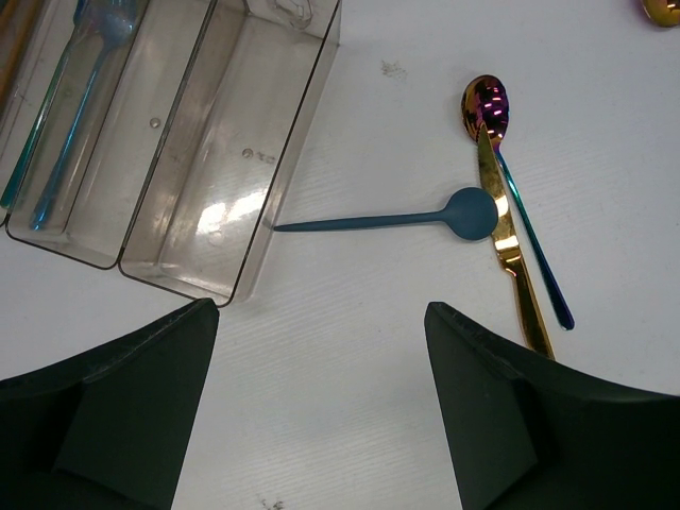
[request] To drag a selection box from the center of the thin handle seen at [560, 307] to the center of the gold iridescent spoon seen at [485, 105] in top-origin pixel coordinates, would the y displacement be negative or positive?
[reply] negative
[request] Sorting by position in the frame with the lowest in the image listed first, which of the thin handle seen at [560, 307] or the gold iridescent spoon seen at [485, 105] comes first?
[reply] the thin handle
